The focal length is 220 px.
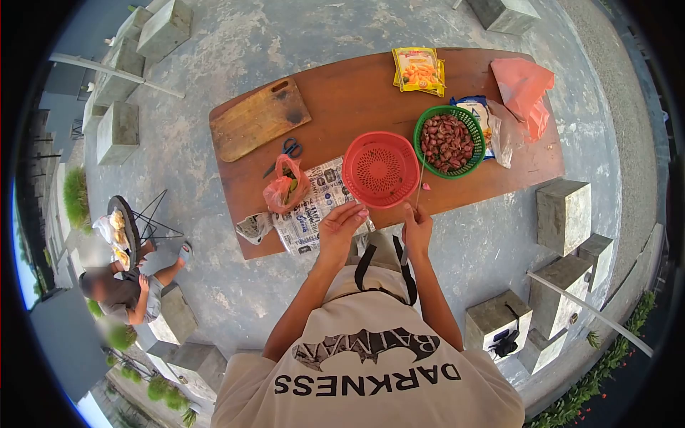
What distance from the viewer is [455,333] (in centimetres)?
38.3

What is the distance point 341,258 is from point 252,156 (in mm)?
516

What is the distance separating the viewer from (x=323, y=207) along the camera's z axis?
68.3 centimetres

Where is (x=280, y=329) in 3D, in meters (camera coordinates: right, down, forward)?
(-0.142, 0.246, 0.391)

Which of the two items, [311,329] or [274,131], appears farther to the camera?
[274,131]

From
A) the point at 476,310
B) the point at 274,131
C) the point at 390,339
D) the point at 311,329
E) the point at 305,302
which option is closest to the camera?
the point at 390,339

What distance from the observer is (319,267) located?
420mm

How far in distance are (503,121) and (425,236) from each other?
54.5 centimetres

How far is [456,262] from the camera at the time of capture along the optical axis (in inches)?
60.20

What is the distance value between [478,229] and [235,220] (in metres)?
1.604

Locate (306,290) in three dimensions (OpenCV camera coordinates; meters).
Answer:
(-0.087, 0.162, 0.421)

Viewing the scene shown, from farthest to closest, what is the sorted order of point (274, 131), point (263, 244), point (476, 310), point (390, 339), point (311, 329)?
point (476, 310), point (263, 244), point (274, 131), point (311, 329), point (390, 339)

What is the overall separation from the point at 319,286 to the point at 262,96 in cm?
63.8

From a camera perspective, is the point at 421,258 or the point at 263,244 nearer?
the point at 421,258

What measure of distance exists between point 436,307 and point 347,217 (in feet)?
0.898

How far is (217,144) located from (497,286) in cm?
223.1

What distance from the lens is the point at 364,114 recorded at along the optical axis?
681 millimetres

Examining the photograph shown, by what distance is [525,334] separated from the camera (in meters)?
1.253

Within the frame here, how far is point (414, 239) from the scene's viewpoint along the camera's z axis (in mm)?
453

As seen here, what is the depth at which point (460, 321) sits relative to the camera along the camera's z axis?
171.2cm

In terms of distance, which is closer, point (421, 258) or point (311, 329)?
point (311, 329)

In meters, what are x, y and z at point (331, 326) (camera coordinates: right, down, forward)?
(-0.031, 0.198, 0.337)

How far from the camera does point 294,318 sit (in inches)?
15.81
